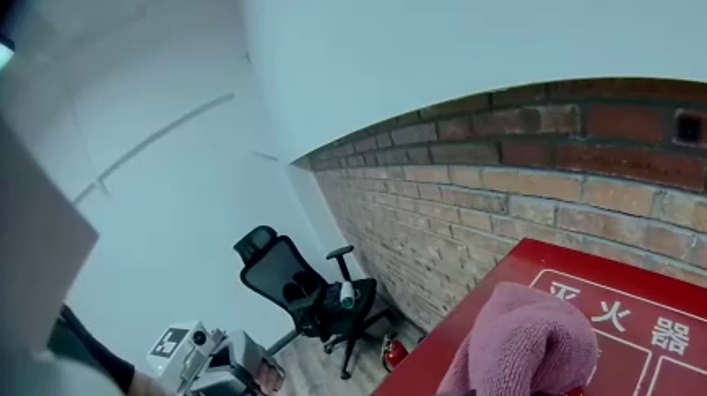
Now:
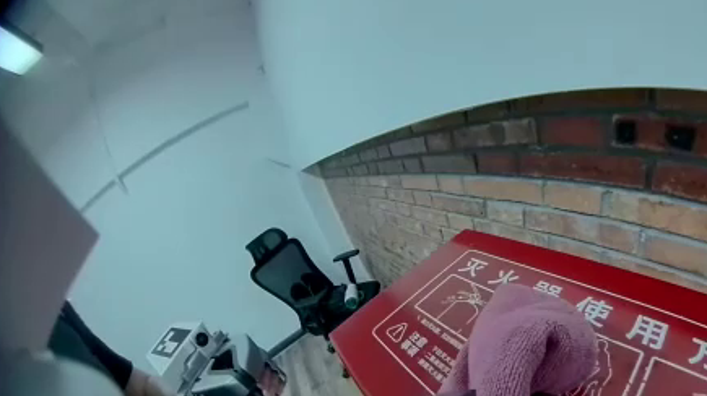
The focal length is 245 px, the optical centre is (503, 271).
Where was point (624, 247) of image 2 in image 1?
[672, 252]
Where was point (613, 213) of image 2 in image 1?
[664, 215]
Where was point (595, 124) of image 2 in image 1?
[654, 117]
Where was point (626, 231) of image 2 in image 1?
[677, 235]
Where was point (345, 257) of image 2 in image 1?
[338, 254]
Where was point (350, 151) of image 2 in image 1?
[344, 141]
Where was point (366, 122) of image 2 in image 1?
[371, 105]
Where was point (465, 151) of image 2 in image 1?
[487, 140]
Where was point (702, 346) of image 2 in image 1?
out of view
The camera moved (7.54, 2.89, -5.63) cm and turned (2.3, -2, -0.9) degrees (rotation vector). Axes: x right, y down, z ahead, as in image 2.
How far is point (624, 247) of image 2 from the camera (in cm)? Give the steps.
In image 1: (672, 252)
Lens distortion: too large to triangulate
Depth ≈ 40.0 cm
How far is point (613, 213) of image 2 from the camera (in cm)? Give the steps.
In image 1: (664, 215)
Lens distortion: too large to triangulate
Depth ≈ 38.4 cm
